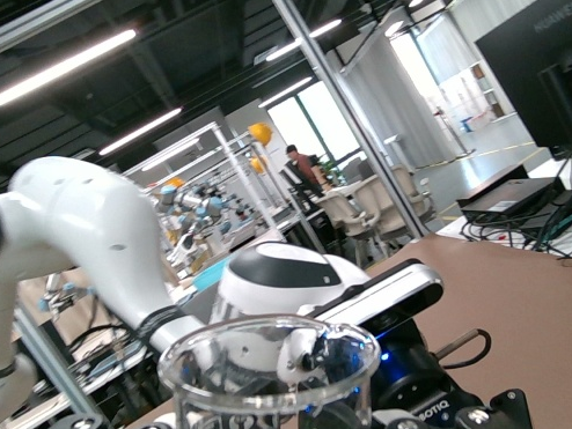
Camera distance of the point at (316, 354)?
approx. 127 mm
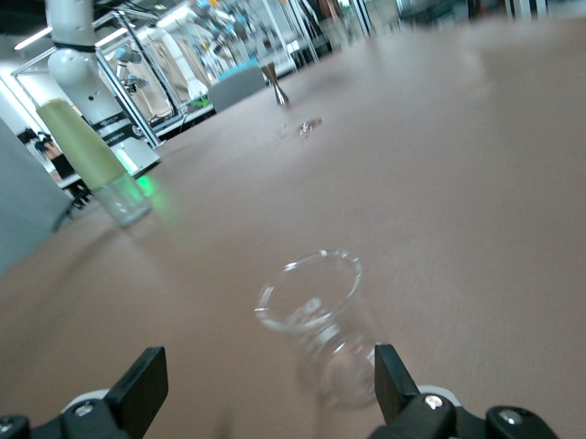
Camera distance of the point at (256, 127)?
approx. 920 mm
